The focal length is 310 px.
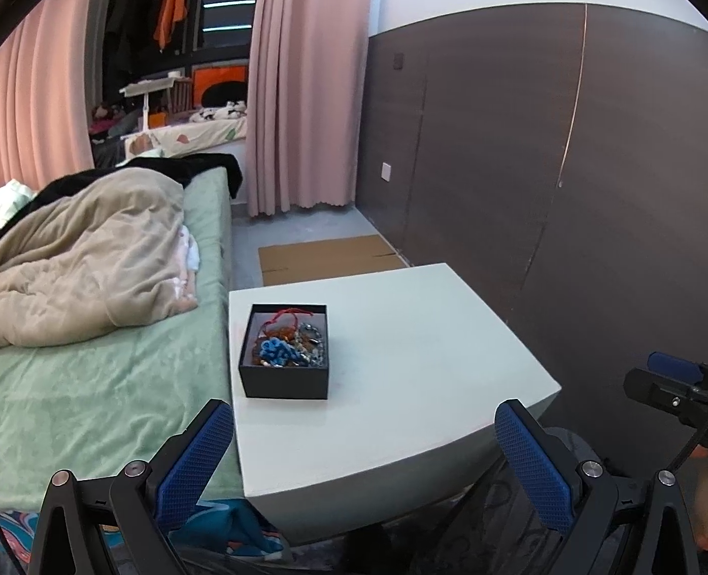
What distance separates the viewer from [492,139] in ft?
2.827

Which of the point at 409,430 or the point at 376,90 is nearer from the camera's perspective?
the point at 409,430

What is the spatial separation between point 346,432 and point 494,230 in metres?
0.846

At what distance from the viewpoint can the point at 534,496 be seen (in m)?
0.066

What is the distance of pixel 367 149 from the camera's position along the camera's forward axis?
1.775 metres

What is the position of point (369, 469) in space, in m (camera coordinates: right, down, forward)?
(0.016, 0.191, 0.289)

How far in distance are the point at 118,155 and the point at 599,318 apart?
91.26 inches

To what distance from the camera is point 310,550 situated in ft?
1.642

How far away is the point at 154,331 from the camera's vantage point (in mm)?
438

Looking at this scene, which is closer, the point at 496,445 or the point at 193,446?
the point at 193,446

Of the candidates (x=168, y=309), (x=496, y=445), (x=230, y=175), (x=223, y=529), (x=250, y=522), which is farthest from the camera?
(x=230, y=175)

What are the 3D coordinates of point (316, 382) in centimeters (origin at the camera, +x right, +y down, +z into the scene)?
(-4.3, 10.9, 34.6)

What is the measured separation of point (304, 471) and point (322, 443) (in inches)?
1.56

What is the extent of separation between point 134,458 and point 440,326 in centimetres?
48.2

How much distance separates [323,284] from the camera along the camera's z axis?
573mm

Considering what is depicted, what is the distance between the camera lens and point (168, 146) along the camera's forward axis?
1467mm

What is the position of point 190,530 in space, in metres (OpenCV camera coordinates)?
(-0.174, 0.247, 0.216)

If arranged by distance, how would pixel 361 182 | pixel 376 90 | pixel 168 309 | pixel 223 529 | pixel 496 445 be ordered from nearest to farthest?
pixel 223 529
pixel 496 445
pixel 168 309
pixel 376 90
pixel 361 182

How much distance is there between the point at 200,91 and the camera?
1.904 meters

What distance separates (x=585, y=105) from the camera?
1.673 ft

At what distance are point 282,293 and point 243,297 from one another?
0.069m

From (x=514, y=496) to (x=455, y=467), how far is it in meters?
0.109

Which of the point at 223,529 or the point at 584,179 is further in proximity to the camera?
the point at 584,179
